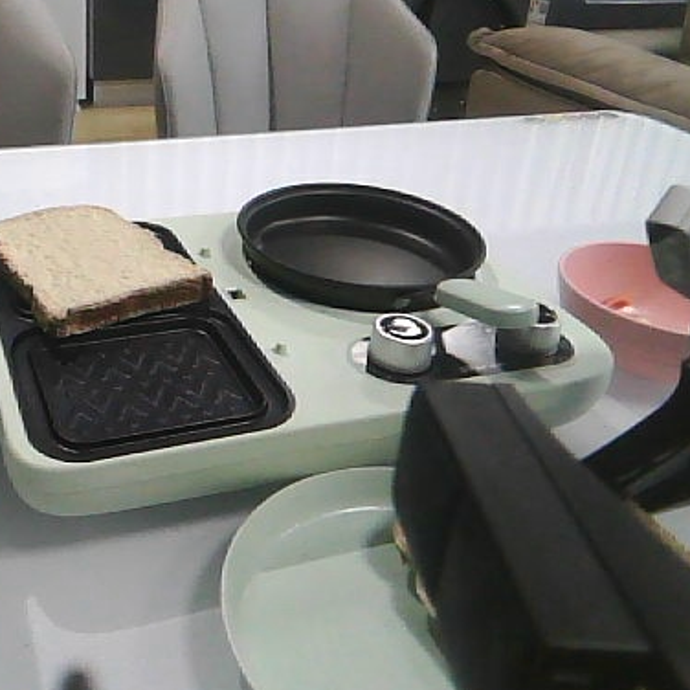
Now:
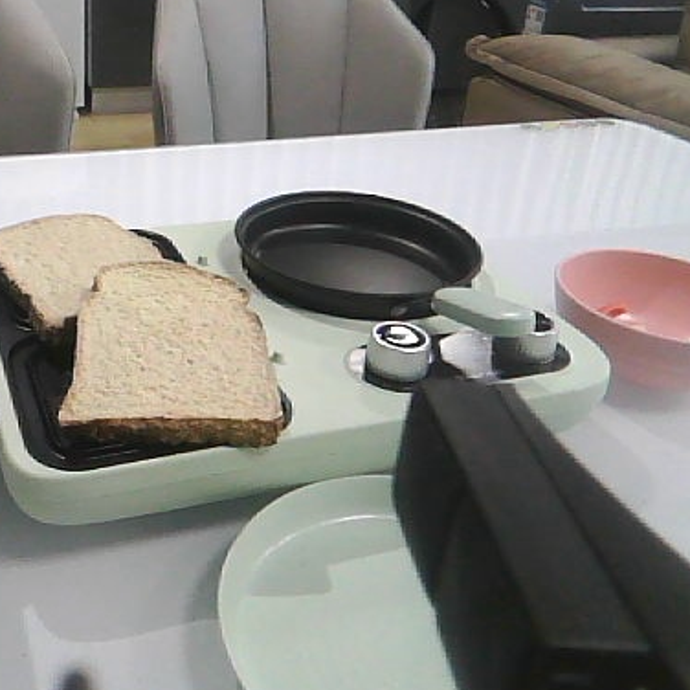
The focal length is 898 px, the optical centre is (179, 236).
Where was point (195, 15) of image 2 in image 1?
[197, 7]
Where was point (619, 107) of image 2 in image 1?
[622, 100]
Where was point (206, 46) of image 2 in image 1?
[208, 38]
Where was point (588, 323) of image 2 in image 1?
[591, 316]
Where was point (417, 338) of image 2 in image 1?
[420, 330]
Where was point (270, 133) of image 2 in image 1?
[272, 125]
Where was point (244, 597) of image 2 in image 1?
[248, 591]
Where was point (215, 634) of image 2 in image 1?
[219, 626]
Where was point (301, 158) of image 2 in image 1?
[304, 150]
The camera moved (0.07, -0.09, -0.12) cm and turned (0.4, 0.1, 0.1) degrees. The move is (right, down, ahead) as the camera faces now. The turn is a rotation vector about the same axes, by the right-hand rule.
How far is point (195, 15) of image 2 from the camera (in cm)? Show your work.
Match in image 1: (197, 7)
Lens distortion: small
With the camera's turn undone = (197, 7) rotated by (-0.4, -0.1, -0.1) degrees = (195, 14)
Disparity in y = 14 - 15 = -1 px, too small to triangulate
Estimated depth: about 139.0 cm
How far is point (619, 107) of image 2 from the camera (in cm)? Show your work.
Match in image 1: (622, 100)
Lens distortion: small
With the camera's turn undone = (622, 100) rotated by (-0.4, -0.1, -0.1) degrees = (619, 106)
Disparity in y = 106 - 107 = -1 px, too small to triangulate
Estimated depth: about 162.6 cm
